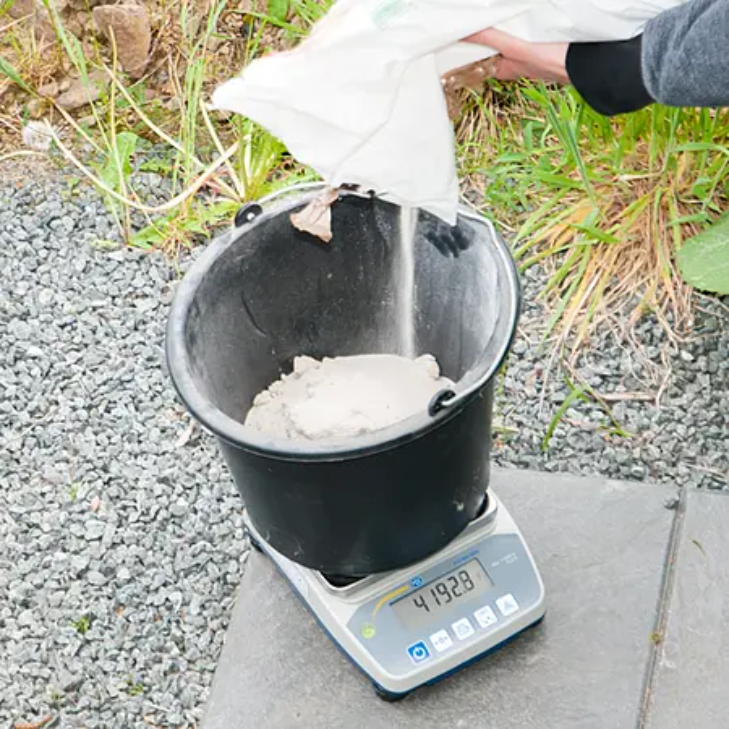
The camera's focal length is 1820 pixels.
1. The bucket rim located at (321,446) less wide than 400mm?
yes
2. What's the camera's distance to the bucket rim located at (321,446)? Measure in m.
It's 1.446m away.
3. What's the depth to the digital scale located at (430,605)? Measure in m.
1.671m, roughly.
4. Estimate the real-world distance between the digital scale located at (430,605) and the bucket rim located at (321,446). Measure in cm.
Roughly 29.0cm.
